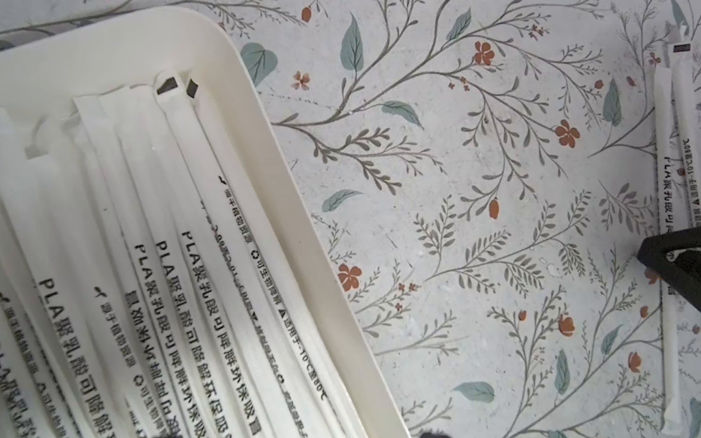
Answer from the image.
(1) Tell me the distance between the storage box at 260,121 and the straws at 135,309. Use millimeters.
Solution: 93 millimetres.
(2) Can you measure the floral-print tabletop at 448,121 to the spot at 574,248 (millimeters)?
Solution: 115 millimetres.
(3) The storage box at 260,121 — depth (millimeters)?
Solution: 171 millimetres.
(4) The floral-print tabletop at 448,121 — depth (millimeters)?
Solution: 254 millimetres.
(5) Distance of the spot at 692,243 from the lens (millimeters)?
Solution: 266 millimetres.
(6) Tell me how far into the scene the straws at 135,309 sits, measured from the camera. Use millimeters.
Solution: 165 millimetres.
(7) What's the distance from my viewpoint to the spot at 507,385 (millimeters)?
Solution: 240 millimetres.
